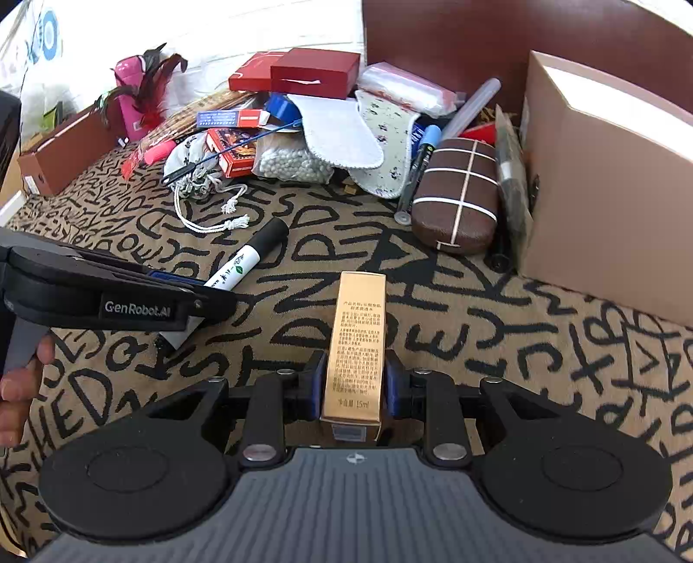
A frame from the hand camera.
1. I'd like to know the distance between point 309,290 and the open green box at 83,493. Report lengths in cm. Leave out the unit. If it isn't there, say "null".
null
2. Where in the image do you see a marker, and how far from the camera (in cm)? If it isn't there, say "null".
251,260, 22.1 centimetres
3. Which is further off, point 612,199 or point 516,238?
point 516,238
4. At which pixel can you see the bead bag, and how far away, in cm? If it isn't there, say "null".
295,163, 27.4 centimetres
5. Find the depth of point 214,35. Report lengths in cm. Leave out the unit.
41.2
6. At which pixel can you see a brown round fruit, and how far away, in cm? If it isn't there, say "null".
null
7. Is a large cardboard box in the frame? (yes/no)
yes
